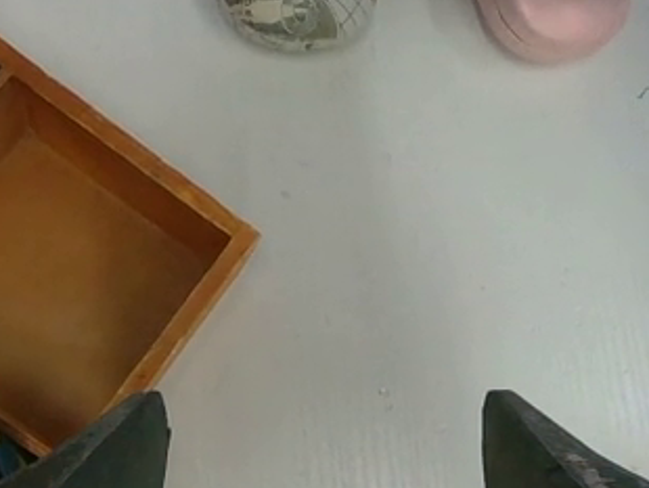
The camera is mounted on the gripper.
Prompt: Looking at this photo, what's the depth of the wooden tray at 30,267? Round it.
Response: 27 centimetres

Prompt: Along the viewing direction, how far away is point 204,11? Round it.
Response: 31 centimetres

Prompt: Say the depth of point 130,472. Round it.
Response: 12 centimetres

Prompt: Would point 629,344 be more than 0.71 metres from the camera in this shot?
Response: nope

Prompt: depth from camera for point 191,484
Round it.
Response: 27 centimetres

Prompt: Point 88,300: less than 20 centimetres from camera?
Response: nope

